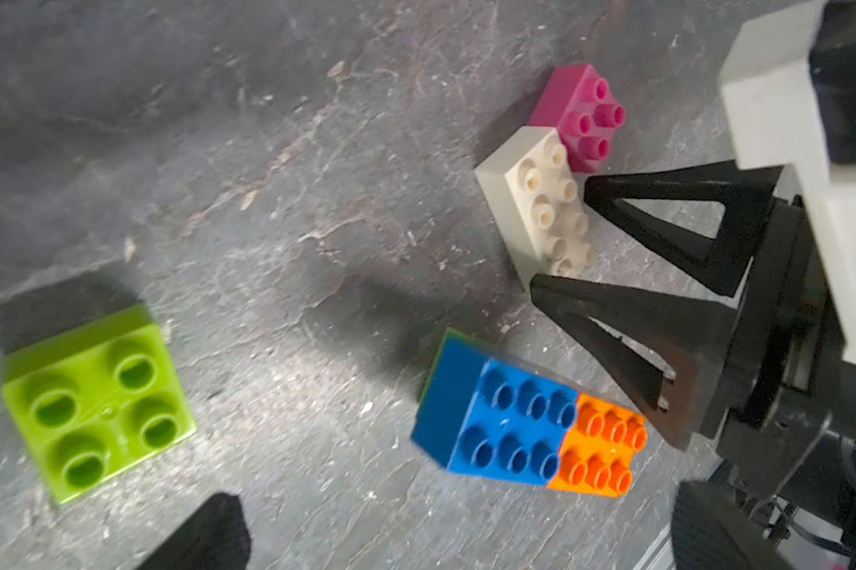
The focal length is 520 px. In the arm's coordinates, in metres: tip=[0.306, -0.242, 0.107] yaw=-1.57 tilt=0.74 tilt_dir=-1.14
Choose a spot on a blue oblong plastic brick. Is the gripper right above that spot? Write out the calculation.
Blue oblong plastic brick: pixel (497, 421)
Spot straight below the gripper: (268, 357)
Offset right in the picture ~ 0.045 m
Offset up in the picture ~ -0.011 m
Picture right, in the arm's axes = (cos(yaw), sin(yaw)) = (cos(-1.57), sin(-1.57)) = (0.001, -1.000)
Picture up, in the arm's axes = (-sin(yaw), cos(yaw)) = (1.000, 0.001)
Move = offset right * picture right + offset up * picture up = 0.045 * (0.001, -1.000) + (-0.011) * (1.000, 0.001) = (-0.011, -0.045) m
New position = tip + move = (0.306, -0.242) + (-0.011, -0.045) = (0.295, -0.287) m
Length of the move = sqrt((-0.011)**2 + (-0.045)**2) = 0.046 m
Lined up (within 0.02 m)? 0.046 >= 0.02, so no
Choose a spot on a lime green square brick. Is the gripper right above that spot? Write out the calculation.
Lime green square brick: pixel (99, 399)
Spot straight below the gripper: (268, 357)
Offset right in the picture ~ -0.046 m
Offset up in the picture ~ 0.009 m (measured in the arm's xy plane; from this camera angle, the point appears below the landing spot)
Picture right, in the arm's axes = (cos(yaw), sin(yaw)) = (cos(-1.57), sin(-1.57)) = (0.001, -1.000)
Picture up, in the arm's axes = (-sin(yaw), cos(yaw)) = (1.000, 0.001)
Move = offset right * picture right + offset up * picture up = -0.046 * (0.001, -1.000) + 0.009 * (1.000, 0.001) = (0.009, 0.046) m
New position = tip + move = (0.306, -0.242) + (0.009, 0.046) = (0.315, -0.196) m
Length of the move = sqrt(0.009**2 + 0.046**2) = 0.047 m
Lined up (within 0.02 m)? 0.047 >= 0.02, so no
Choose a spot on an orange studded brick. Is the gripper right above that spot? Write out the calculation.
Orange studded brick: pixel (602, 446)
Spot straight below the gripper: (268, 357)
Offset right in the picture ~ 0.102 m
Offset up in the picture ~ -0.042 m
Picture right, in the arm's axes = (cos(yaw), sin(yaw)) = (cos(-1.57), sin(-1.57)) = (0.001, -1.000)
Picture up, in the arm's axes = (-sin(yaw), cos(yaw)) = (1.000, 0.001)
Move = offset right * picture right + offset up * picture up = 0.102 * (0.001, -1.000) + (-0.042) * (1.000, 0.001) = (-0.042, -0.102) m
New position = tip + move = (0.306, -0.242) + (-0.042, -0.102) = (0.264, -0.344) m
Length of the move = sqrt((-0.042)**2 + (-0.102)**2) = 0.110 m
Lined up (within 0.02 m)? 0.110 >= 0.02, so no
